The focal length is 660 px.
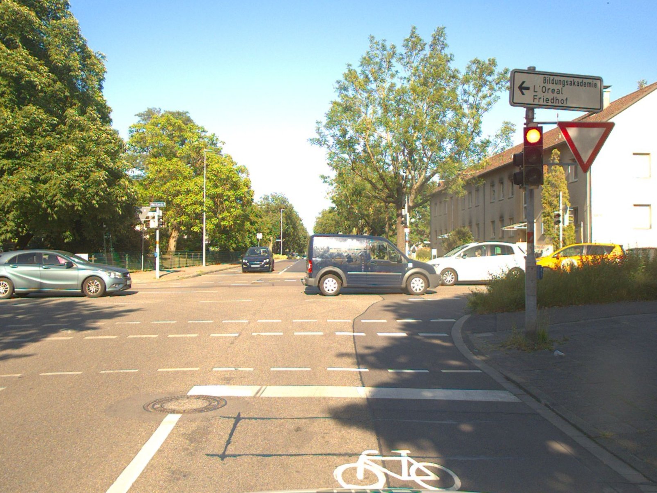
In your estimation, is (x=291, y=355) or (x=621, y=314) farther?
(x=621, y=314)

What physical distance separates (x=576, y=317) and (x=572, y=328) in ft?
4.23

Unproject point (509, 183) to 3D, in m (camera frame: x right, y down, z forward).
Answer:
(13.60, -4.53, 49.59)

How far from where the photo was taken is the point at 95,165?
29924 mm

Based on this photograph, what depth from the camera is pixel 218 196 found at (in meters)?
54.1

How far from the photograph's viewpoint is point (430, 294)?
20.1 meters

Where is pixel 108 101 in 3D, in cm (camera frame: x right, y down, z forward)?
(-1385, -870, 4184)

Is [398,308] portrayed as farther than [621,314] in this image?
Yes

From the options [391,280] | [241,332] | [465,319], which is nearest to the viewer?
[241,332]

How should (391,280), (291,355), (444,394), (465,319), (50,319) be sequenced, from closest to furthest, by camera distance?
(444,394) < (291,355) < (465,319) < (50,319) < (391,280)

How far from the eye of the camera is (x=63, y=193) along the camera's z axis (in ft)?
94.0

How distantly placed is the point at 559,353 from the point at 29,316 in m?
11.7

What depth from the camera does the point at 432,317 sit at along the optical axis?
13.8 meters

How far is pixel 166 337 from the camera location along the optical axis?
36.2 feet

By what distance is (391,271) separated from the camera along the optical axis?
2014cm

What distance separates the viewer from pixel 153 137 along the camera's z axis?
5382 cm

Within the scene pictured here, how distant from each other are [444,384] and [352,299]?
11.3 meters

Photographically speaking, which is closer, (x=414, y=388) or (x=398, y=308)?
(x=414, y=388)

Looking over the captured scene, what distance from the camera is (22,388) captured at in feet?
24.1

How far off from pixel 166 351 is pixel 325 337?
8.65ft

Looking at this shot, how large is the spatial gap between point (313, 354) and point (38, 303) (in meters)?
12.3

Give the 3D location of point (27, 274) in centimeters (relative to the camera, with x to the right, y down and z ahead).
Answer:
(-911, 80, 2015)

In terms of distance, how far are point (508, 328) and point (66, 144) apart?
2536 cm
